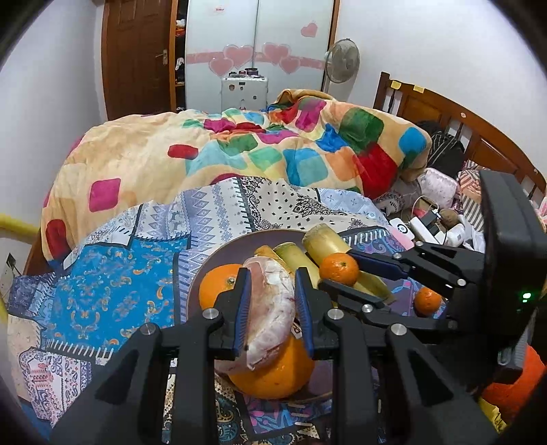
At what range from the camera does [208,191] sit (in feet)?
1.248

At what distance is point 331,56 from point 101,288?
1785 millimetres

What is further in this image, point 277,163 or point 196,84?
point 196,84

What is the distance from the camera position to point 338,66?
1.269 metres

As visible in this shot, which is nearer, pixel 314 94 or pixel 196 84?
pixel 314 94

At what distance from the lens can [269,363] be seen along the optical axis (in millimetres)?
106

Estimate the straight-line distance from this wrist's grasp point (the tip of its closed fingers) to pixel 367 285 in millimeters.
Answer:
98

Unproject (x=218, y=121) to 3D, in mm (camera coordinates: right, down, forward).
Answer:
(-239, -426, 803)

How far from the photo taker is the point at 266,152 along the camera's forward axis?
528 millimetres

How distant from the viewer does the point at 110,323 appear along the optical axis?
156 millimetres

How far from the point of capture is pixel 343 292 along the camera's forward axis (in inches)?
5.49

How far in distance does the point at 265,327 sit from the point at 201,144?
594mm

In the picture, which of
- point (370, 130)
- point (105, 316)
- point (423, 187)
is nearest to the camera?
point (105, 316)

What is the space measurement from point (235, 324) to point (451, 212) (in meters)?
0.913

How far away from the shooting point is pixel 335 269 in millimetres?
160

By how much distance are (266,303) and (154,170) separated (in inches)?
16.91

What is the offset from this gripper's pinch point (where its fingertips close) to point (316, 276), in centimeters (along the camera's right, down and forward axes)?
(3.9, 1.6, 5.5)

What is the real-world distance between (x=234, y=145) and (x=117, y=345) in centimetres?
55.7

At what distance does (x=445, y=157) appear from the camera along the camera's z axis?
72.5 centimetres

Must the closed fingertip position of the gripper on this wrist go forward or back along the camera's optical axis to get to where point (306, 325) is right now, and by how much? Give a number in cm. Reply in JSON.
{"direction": "back", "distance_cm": 5.2}

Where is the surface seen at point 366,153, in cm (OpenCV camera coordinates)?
(28.4, -20.8, 57.9)

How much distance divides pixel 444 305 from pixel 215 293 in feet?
0.936

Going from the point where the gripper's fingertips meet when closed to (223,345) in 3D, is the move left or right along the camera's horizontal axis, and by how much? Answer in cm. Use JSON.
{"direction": "left", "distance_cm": 1.8}

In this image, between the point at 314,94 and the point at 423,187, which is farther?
the point at 314,94

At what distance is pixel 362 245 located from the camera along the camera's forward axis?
27.2 centimetres

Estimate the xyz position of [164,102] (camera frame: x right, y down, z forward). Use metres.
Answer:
(-1.253, -1.348, 1.878)

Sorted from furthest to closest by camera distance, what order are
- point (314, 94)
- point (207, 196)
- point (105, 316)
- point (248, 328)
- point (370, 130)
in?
point (314, 94) > point (370, 130) > point (207, 196) > point (105, 316) > point (248, 328)
